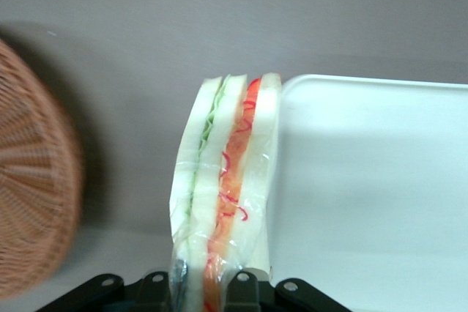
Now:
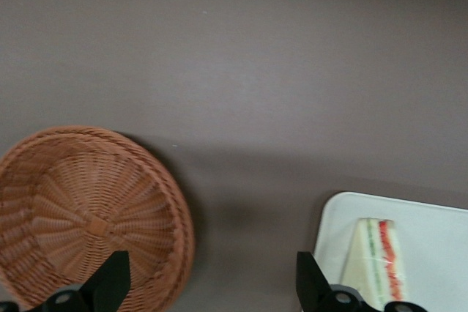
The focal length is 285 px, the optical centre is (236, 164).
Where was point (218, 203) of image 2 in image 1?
[122, 116]
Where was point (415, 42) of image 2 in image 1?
out of view
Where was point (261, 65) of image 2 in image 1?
out of view
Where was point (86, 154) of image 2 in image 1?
out of view
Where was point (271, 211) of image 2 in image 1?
hidden
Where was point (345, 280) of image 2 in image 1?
[312, 214]
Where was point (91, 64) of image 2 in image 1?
out of view
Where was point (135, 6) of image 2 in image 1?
out of view
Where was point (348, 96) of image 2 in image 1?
out of view
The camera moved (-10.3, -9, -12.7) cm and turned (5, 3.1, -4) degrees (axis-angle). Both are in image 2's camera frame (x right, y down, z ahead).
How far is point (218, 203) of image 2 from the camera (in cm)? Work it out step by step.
In image 1: (122, 116)
Lens distortion: small
Without the rotation = (122, 116) rotated by (-5, -3.1, 4) degrees = (108, 132)
Shift in x = 108 − 218 = -110 px
Pixels from centre = 108 − 236 = -128 px
Depth = (focal length × move right − pixels from centre × move ahead) ÷ shift = (285 × (-10.3) − (-128) × (-12.7)) ÷ (-110) = (-2935.5 − 1625.6) ÷ (-110) = -4561.1 ÷ (-110) = 41.5 cm
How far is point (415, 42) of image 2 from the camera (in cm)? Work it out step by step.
In image 1: out of view, so can't triangulate
Estimated depth ≈ 36.5 cm
